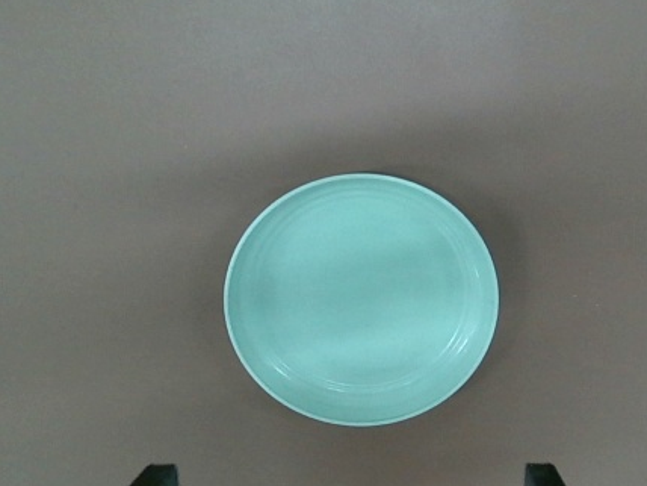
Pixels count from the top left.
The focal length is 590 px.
**what is distance of the spot at 628,442 to the camera
Use a full sentence.**
Measured from the camera, the spot at 628,442 is 18.5 inches away.

**Depth of the spot at 157,282 from the viewer? Use a full sentence.**
The range from the camera to the spot at 157,282 is 17.8 inches.

**Is the spot at 482,347 at less than 36 inches from the camera? Answer yes or no.**
yes

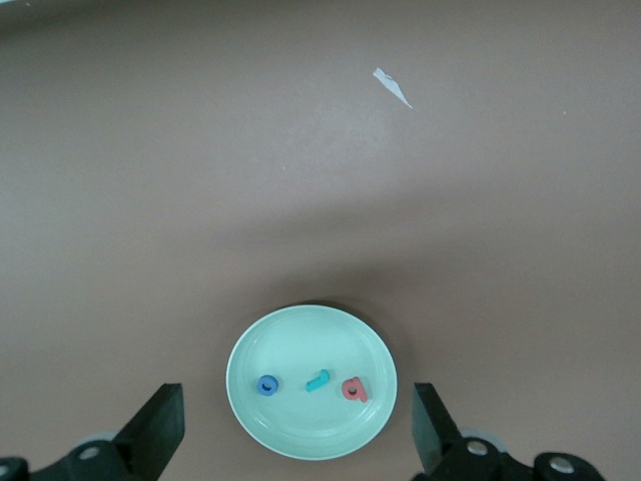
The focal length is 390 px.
**what is distance of the spot at 206,218 to the camera
Use a full sentence.**
Measured from the camera, the spot at 206,218 is 17.3 inches away.

**Depth of the spot at 526,80 from the viewer? Use a full sentence.**
The range from the camera to the spot at 526,80 is 15.7 inches.

**Is the spot at 297,123 at less than 11 inches from the camera? Answer yes or no.**
no

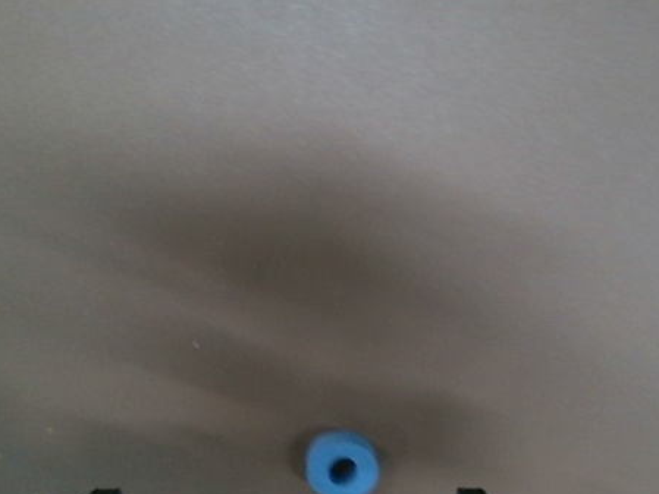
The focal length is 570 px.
**what is distance of the spot at 364,359 to the camera
Use a full sentence.**
Measured from the camera, the spot at 364,359 is 7.7 inches away.

**Depth of the spot at 628,422 from the viewer? Use a full sentence.**
The range from the camera to the spot at 628,422 is 8.0 inches.

**Is the spot at 485,188 at less than 10 inches from the camera? Answer yes or no.**
yes

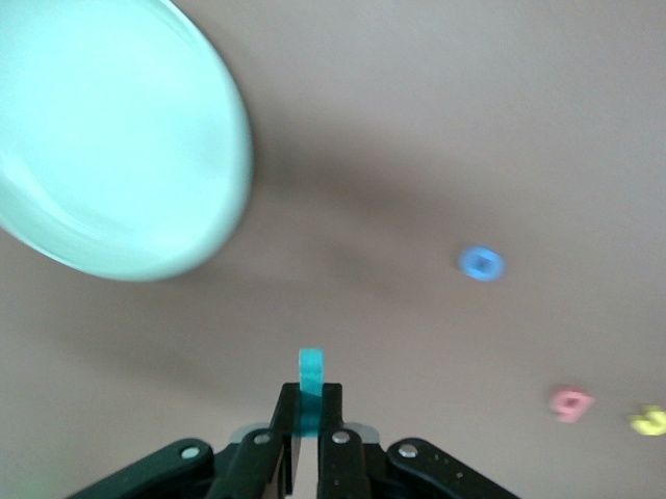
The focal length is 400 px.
**what is distance of the spot at 300,461 to the camera
Use a full sentence.**
Measured from the camera, the spot at 300,461 is 15.2 inches away.

**Depth of the spot at 567,367 from the viewer? Use a full sentence.**
The range from the camera to the spot at 567,367 is 12.9 inches.

**Is the spot at 523,42 at less than 7.2 inches from the camera? Answer yes or no.**
no

